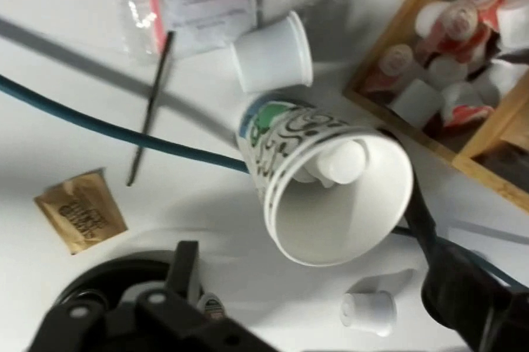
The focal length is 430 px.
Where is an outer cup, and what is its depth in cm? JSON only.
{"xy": [368, 308], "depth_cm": 46.5}
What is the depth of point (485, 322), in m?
0.127
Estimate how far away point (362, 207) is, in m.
0.275
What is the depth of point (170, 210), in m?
0.361
